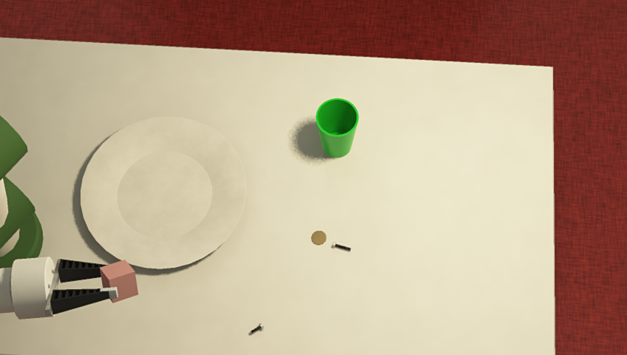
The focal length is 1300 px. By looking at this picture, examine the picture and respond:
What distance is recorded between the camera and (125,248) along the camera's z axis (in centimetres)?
198.4

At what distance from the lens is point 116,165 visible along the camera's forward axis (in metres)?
2.047

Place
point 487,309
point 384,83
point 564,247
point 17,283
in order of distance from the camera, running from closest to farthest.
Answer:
point 17,283 < point 487,309 < point 384,83 < point 564,247

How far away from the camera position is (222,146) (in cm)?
205.0

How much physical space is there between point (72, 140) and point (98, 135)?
43 mm

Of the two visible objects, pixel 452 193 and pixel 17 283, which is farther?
pixel 452 193

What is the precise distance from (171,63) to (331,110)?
0.297m

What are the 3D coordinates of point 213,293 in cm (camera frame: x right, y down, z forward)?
(-15.2, 17.6, 196.7)

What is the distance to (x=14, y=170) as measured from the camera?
80.97 inches

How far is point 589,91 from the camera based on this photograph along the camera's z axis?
117.18 inches

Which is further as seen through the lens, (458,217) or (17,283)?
(458,217)

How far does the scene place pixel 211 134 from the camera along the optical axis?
2.058 meters

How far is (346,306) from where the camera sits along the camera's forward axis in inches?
76.98

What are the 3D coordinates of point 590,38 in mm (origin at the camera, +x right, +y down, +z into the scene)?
(646, -323, 3033)

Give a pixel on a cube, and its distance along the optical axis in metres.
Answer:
(120, 279), 1.574 metres

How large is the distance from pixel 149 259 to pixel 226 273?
118mm

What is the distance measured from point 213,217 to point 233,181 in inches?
2.60

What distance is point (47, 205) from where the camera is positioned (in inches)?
79.97

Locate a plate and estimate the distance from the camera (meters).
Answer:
(163, 192), 2.033 meters
